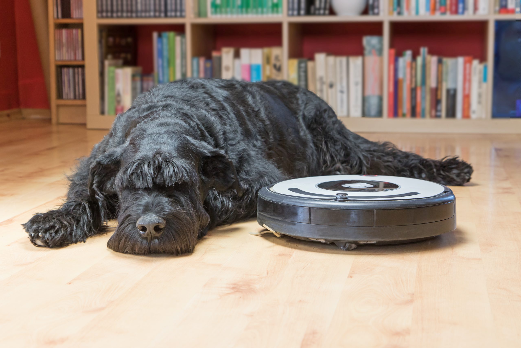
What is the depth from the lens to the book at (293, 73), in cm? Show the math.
Edge pixels: (293, 58), (293, 83)
Physical size across the line of sight ≈ 19.5 cm
Size in pixels = 83 − 58 = 25 px
Focal length ≈ 600 px
Distance = focal length × physical size / size in pixels = 600 × 19.5 / 25 = 468.0 cm
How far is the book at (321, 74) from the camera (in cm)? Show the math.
Edge pixels: (321, 52), (322, 98)
Physical size across the line of sight ≈ 34.6 cm
Size in pixels = √((322 − 321)² + (98 − 52)²) = 46 px
Distance = focal length × physical size / size in pixels = 600 × 34.6 / 46 = 451.3 cm
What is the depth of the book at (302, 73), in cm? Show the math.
Edge pixels: (302, 58), (302, 87)
Physical size across the line of sight ≈ 21.6 cm
Size in pixels = 87 − 58 = 29 px
Distance = focal length × physical size / size in pixels = 600 × 21.6 / 29 = 446.9 cm
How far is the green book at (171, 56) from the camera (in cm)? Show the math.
Edge pixels: (171, 31), (171, 81)
Physical size across the line of sight ≈ 39.0 cm
Size in pixels = 81 − 31 = 50 px
Distance = focal length × physical size / size in pixels = 600 × 39.0 / 50 = 468.0 cm
